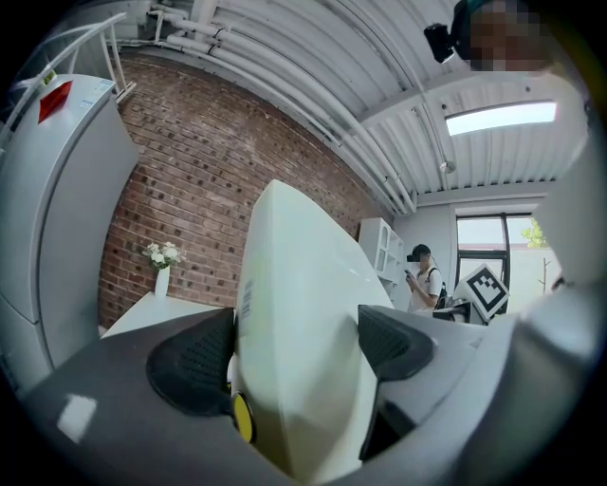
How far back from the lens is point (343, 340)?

8 centimeters

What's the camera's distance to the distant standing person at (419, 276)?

129 centimeters

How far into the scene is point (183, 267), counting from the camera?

74 centimeters

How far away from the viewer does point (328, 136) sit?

132 centimeters

